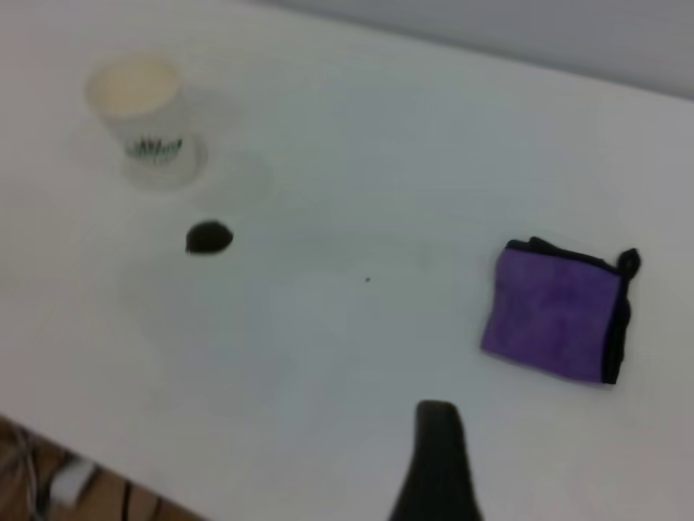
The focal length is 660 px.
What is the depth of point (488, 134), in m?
0.693
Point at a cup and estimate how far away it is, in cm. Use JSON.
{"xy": [144, 118], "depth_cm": 59.2}
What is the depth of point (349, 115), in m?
0.723
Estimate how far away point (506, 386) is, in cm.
53.8
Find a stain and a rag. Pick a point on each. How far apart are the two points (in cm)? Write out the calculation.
Stain: at (208, 238), depth ~ 64.4 cm
Rag: at (555, 313), depth ~ 55.7 cm
Gap in the image plane ~ 31.6 cm
Depth gap = 64.4 - 55.7 = 8.7 cm
Total distance = sqrt(gap in the image plane**2 + depth gap**2) = sqrt(31.6**2 + 8.7**2) = 32.8 cm
